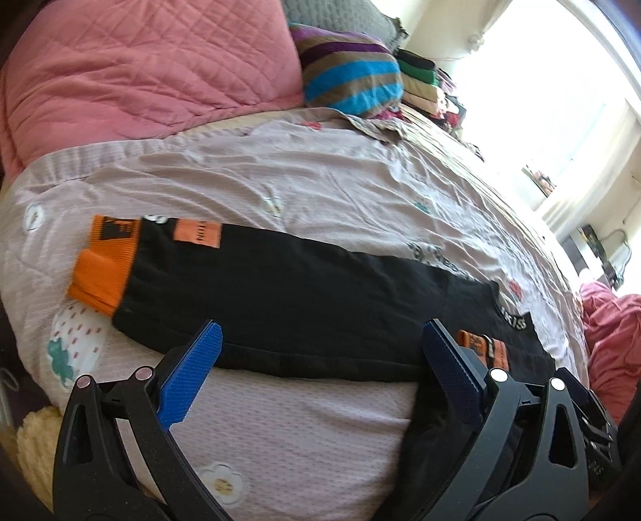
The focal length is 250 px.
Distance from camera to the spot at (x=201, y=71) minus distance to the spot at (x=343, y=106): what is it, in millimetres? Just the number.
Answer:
-243
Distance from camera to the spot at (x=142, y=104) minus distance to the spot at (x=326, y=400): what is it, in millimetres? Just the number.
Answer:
72
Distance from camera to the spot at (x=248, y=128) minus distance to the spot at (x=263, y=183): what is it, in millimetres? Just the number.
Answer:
85
